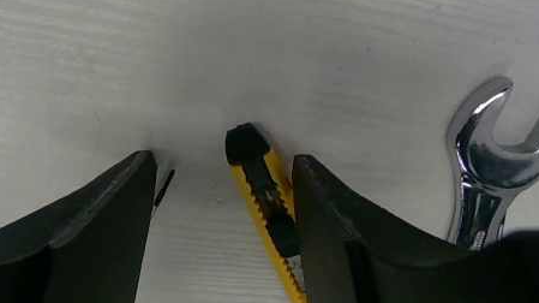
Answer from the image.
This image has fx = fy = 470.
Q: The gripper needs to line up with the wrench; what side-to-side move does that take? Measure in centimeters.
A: 8.9 to the right
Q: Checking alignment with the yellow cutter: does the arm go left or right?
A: right
